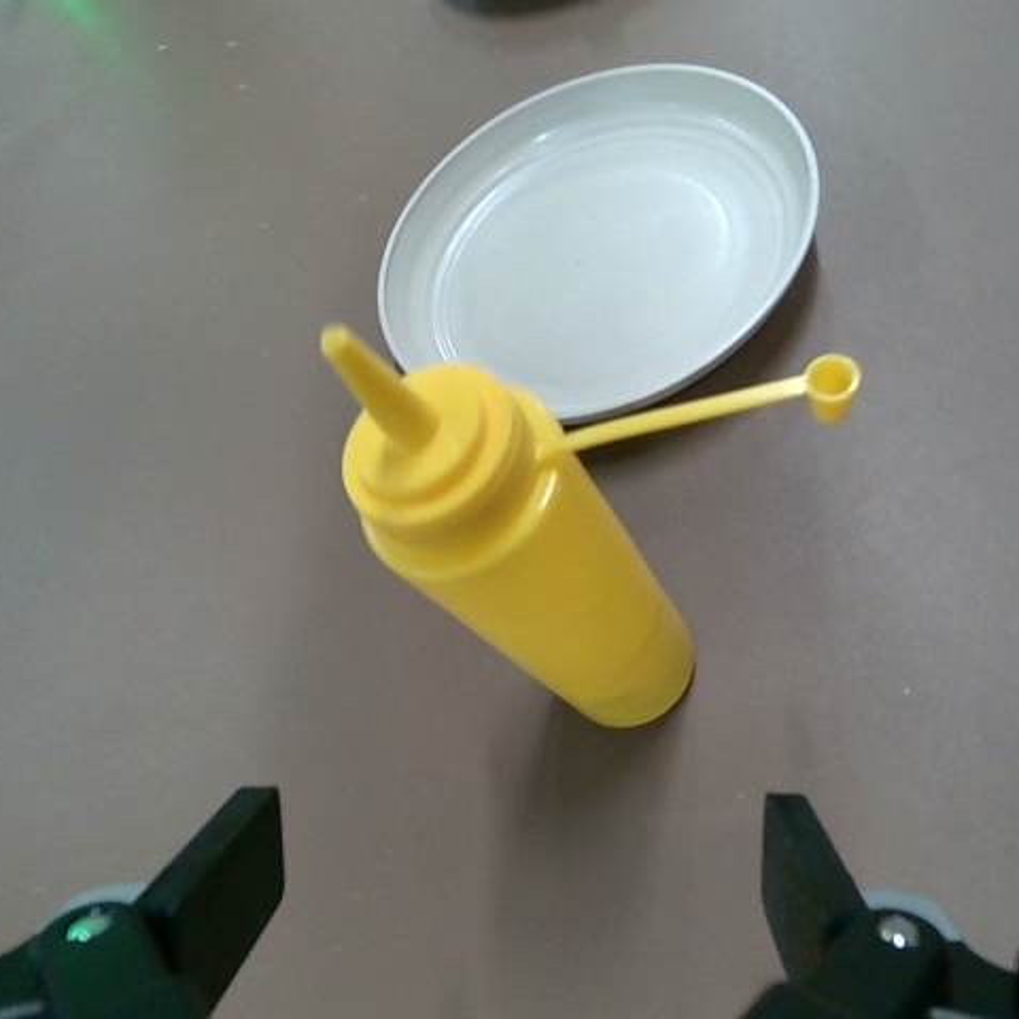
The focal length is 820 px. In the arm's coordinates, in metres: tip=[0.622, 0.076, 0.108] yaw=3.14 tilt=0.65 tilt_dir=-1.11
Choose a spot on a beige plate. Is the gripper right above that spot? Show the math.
Beige plate: at (601, 230)
Going straight down, the gripper lands at: (657, 846)
Gap right in the image ≈ -0.010 m
Gap up in the image ≈ 0.260 m
Image right, in the arm's axes = (cos(yaw), sin(yaw)) = (cos(3.14), sin(3.14)) = (-1.000, 0.002)
Image up, in the arm's axes = (-sin(yaw), cos(yaw)) = (-0.002, -1.000)
Move = gap right × image right + gap up × image up = -0.010 × (-1.000, 0.002) + 0.260 × (-0.002, -1.000) = (0.009, -0.260) m
Goal = tip + move = (0.622, 0.076) + (0.009, -0.260) = (0.631, -0.184) m
Distance to move = √(0.009² + (-0.260)²) = 0.260 m
Lined up (within 0.02 m)? 0.260 ≥ 0.02, so no
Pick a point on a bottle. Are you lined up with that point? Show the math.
Bottle: at (514, 540)
Going straight down, the gripper lands at: (657, 846)
Gap right in the image ≈ 0.007 m (measured in the arm's xy plane; from this camera angle, the point appears left of the landing spot)
Gap up in the image ≈ 0.047 m
Image right, in the arm's axes = (cos(yaw), sin(yaw)) = (cos(3.14), sin(3.14)) = (-1.000, 0.002)
Image up, in the arm's axes = (-sin(yaw), cos(yaw)) = (-0.002, -1.000)
Move = gap right × image right + gap up × image up = 0.007 × (-1.000, 0.002) + 0.047 × (-0.002, -1.000) = (-0.007, -0.047) m
Goal = tip + move = (0.622, 0.076) + (-0.007, -0.047) = (0.615, 0.029) m
Distance to move = √((-0.007)² + (-0.047)²) = 0.048 m
Lined up (within 0.02 m)? 0.048 ≥ 0.02, so no
